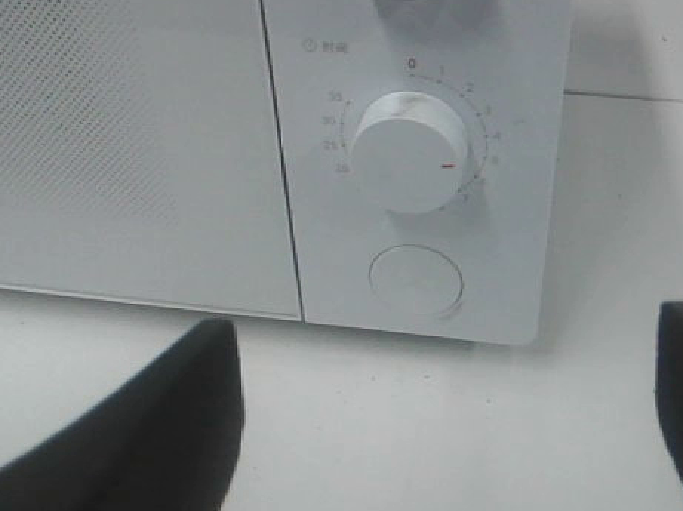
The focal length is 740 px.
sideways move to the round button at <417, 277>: 5 millimetres left
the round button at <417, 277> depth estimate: 273 millimetres
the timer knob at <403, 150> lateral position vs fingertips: 9 millimetres left
